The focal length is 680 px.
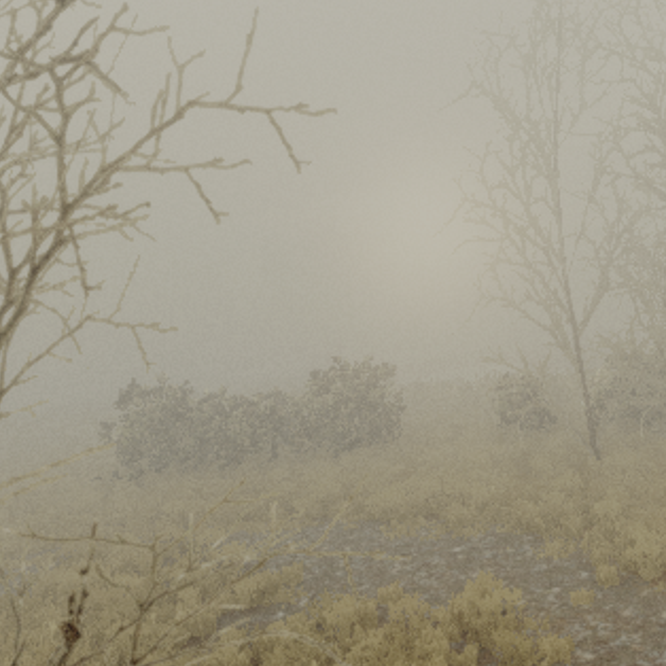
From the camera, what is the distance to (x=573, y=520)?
1319 centimetres

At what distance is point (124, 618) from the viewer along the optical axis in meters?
12.2

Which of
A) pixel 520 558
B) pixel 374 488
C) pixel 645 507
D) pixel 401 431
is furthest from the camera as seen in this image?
pixel 401 431

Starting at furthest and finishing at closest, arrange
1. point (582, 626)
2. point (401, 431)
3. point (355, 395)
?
point (401, 431) → point (355, 395) → point (582, 626)

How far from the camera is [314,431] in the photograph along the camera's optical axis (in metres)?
26.3

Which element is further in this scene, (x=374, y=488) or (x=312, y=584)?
(x=374, y=488)

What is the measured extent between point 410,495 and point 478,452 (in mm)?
3895

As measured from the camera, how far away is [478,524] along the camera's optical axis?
48.4 ft

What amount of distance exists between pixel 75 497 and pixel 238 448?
5.16m

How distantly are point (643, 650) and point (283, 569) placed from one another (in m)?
6.91

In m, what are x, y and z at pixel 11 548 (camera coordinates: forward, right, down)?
(19.07, -7.43, 5.00)

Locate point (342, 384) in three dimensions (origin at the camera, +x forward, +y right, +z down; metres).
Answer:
(25.46, 0.59, 1.78)

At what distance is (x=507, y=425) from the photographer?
961 inches

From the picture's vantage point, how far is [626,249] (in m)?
18.5

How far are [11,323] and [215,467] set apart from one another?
70.1 feet

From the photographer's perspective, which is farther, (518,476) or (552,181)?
(552,181)

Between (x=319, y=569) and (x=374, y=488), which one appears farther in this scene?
(x=374, y=488)

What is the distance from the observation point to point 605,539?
12.7 m

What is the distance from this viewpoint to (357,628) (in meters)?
10.1

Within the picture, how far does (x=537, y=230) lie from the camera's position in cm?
1913

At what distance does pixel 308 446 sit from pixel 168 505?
23.7ft

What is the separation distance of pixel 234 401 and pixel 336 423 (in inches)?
163

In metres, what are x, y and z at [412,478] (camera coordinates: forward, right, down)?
(18.47, 2.27, 3.75)
